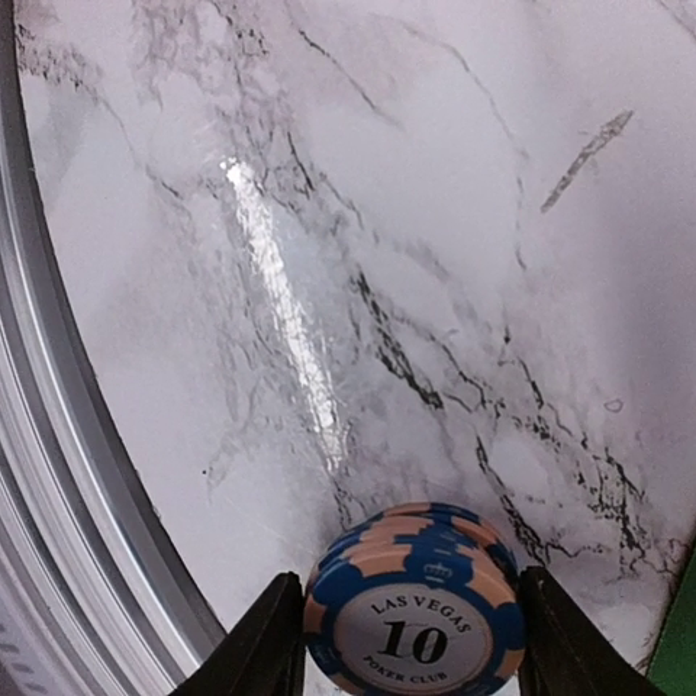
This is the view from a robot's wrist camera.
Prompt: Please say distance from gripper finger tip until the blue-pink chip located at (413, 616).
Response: 0.016 meters

